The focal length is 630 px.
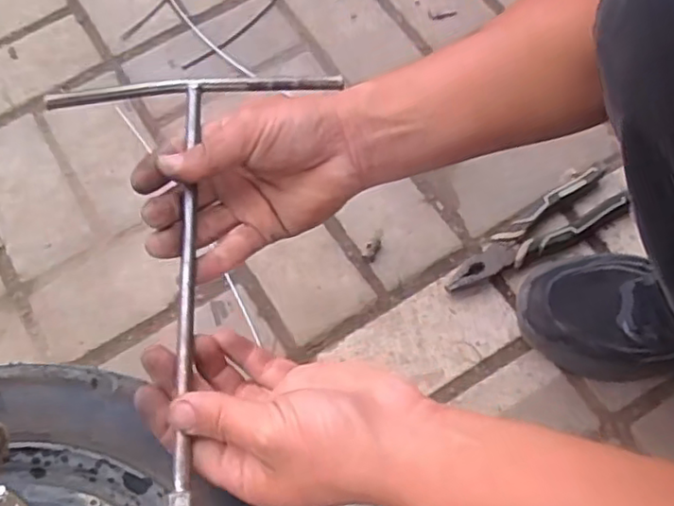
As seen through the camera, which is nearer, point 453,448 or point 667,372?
point 453,448

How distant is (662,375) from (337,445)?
0.40 m

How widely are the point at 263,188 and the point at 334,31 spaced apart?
407 mm

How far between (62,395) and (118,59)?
1.540 ft

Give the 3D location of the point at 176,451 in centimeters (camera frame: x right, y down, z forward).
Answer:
(-7.9, 9.8, 30.4)

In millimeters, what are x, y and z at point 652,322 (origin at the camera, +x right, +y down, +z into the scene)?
(248, 56, 508)

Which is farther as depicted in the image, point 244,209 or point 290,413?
point 244,209

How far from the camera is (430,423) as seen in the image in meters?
0.29

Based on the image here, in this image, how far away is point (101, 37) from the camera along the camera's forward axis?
727 millimetres

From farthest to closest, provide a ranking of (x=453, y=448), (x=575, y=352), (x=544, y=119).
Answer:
(x=575, y=352)
(x=544, y=119)
(x=453, y=448)

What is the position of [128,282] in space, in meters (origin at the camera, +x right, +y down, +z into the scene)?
(-0.204, 0.029, 0.607)

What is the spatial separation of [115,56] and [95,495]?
20.43 inches

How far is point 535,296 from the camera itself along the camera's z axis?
0.55 m

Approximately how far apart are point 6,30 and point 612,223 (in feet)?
2.26

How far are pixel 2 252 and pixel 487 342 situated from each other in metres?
0.48

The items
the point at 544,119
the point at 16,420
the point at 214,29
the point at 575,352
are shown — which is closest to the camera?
the point at 16,420

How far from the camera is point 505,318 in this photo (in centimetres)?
58.2

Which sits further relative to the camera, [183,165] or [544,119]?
[544,119]

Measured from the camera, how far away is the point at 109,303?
1.966 ft

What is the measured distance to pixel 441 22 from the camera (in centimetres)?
73.1

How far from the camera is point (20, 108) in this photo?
0.69 meters

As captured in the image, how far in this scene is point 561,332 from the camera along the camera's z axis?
0.53 meters

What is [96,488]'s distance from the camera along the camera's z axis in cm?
35.6
